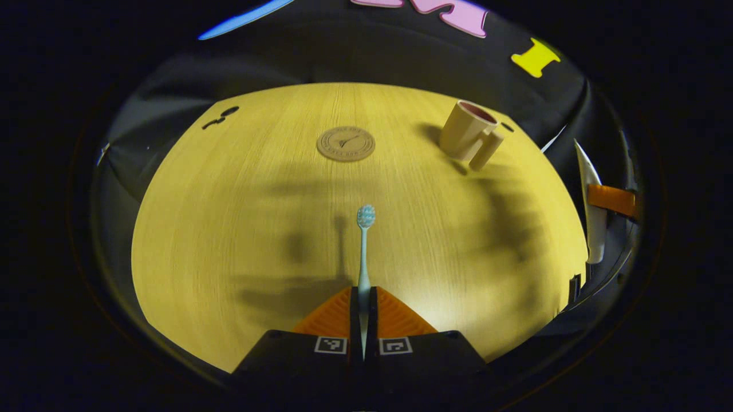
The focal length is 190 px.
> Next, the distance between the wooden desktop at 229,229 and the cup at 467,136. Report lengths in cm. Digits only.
35.6
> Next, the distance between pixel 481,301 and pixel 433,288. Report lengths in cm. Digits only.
7.2
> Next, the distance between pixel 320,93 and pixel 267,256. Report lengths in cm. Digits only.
42.7
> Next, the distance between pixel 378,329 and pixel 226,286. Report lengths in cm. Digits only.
17.4
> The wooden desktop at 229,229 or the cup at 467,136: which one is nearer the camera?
wooden desktop
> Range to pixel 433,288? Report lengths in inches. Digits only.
6.7
